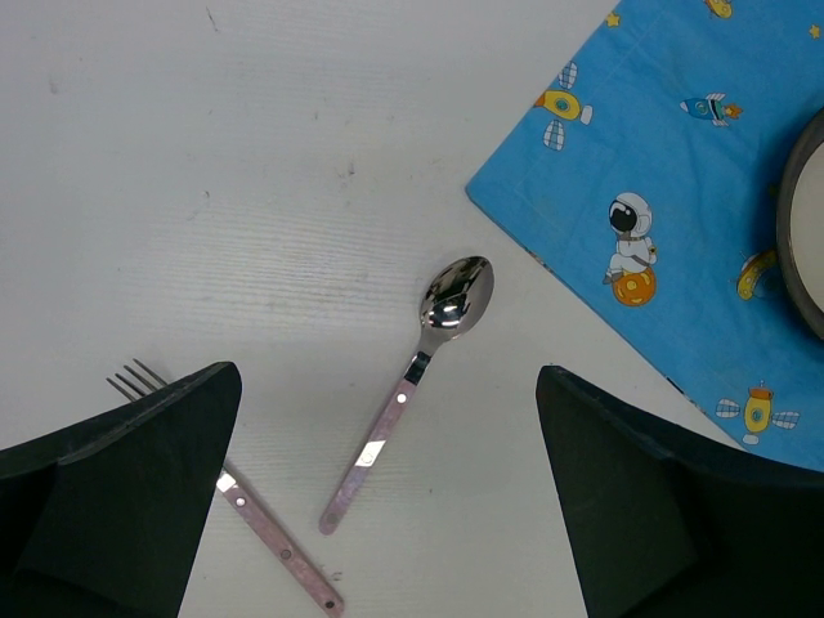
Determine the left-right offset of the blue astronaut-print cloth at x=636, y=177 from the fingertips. 17.8 cm to the right
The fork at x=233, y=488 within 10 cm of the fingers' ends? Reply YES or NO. NO
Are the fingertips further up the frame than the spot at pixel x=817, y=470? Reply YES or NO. YES
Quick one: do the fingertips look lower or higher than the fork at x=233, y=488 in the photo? higher
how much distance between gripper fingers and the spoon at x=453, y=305 18.8 cm
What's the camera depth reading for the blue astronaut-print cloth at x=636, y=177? 37.8 cm
